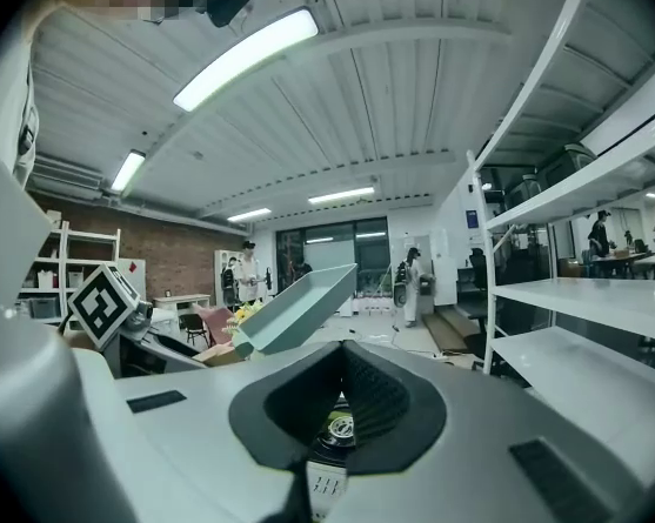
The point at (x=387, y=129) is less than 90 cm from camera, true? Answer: No.
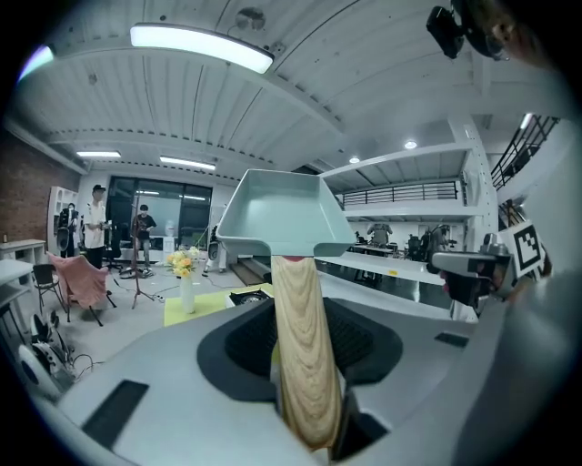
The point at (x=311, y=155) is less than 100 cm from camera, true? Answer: No.
